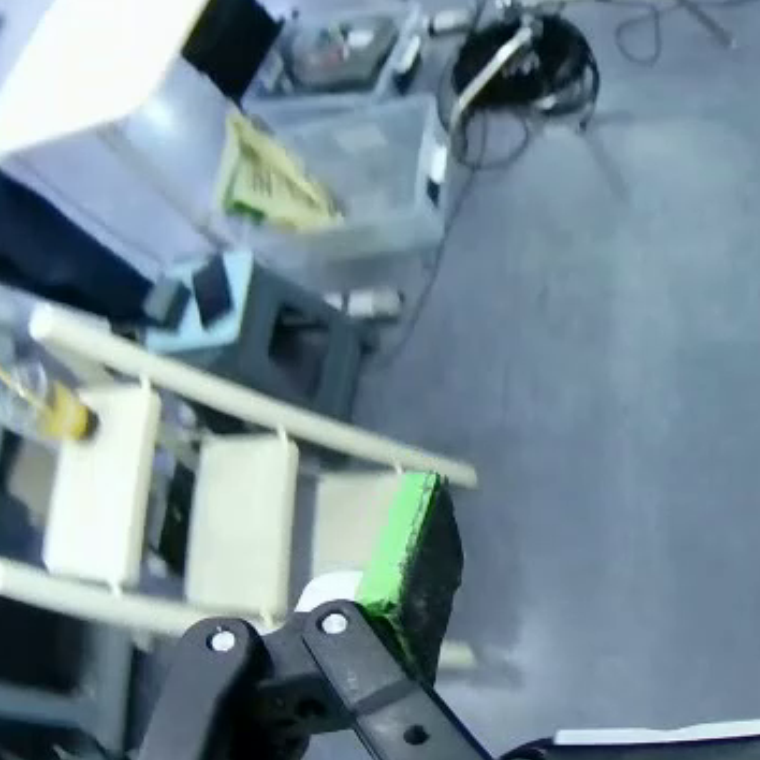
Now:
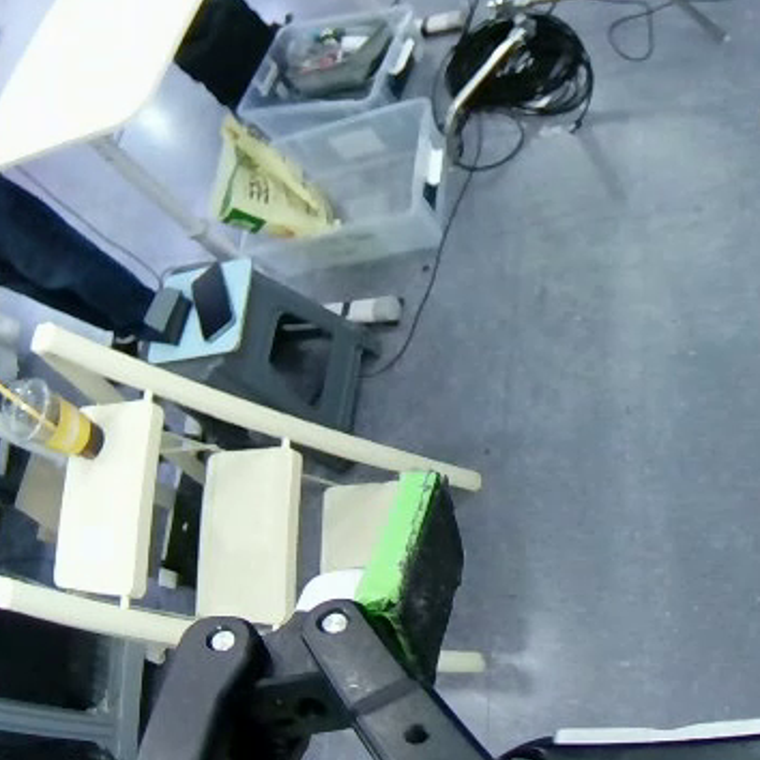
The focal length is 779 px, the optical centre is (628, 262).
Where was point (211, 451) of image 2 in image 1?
[206, 440]
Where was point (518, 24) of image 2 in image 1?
[525, 25]
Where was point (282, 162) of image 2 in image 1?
[285, 155]
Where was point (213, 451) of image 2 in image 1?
[208, 441]
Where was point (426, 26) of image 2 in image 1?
[433, 24]
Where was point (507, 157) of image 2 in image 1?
[511, 156]
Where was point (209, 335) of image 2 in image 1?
[208, 325]
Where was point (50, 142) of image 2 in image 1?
[54, 131]
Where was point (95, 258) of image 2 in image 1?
[96, 246]
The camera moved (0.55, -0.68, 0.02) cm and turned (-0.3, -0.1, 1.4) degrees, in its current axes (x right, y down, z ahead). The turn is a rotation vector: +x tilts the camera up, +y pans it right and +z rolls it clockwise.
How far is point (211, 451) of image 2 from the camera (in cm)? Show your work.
Match in image 1: (206, 440)
Lens distortion: too large to triangulate
Depth ≈ 125.8 cm
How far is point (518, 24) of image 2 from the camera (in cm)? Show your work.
Match in image 1: (525, 25)
Lens distortion: too large to triangulate
Depth ≈ 192.5 cm
